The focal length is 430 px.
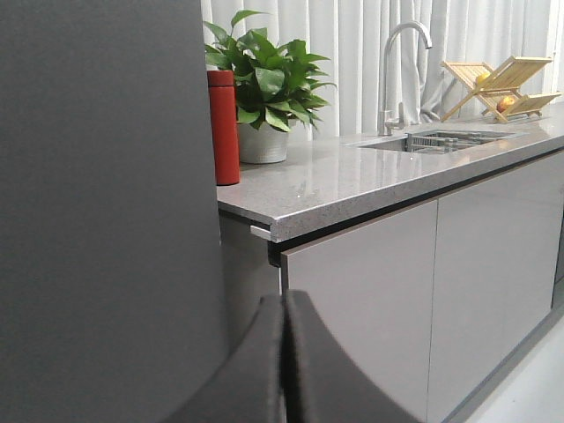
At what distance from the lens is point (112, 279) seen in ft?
1.715

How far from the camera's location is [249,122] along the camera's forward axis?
1.031m

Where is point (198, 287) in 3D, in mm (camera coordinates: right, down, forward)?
(-124, 122, 615)

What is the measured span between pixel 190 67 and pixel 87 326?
338 mm

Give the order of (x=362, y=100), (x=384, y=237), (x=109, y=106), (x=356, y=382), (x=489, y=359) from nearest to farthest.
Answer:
(x=356, y=382)
(x=109, y=106)
(x=384, y=237)
(x=489, y=359)
(x=362, y=100)

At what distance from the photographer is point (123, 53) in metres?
0.490

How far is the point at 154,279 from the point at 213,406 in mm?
528

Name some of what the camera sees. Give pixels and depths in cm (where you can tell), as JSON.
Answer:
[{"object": "dish rack", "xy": [502, 83], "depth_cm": 199.0}, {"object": "stone counter", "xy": [353, 181]}, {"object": "faucet", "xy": [384, 72], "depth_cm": 165.9}, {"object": "red bottle", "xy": [223, 128], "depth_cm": 87.5}, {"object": "plant", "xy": [265, 89], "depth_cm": 100.5}]

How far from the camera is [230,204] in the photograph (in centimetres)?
76.7

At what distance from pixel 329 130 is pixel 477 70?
99.2 centimetres

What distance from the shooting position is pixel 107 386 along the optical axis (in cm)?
53.5

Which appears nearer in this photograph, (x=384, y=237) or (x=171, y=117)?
(x=171, y=117)

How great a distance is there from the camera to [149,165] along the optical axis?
0.531 metres

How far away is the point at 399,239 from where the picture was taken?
92.2cm

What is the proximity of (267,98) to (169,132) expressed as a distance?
20.47 inches

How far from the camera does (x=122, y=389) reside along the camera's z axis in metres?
0.549

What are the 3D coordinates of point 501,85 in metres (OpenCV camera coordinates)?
(0.991, -0.538, 1.994)

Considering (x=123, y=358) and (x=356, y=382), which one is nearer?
(x=356, y=382)
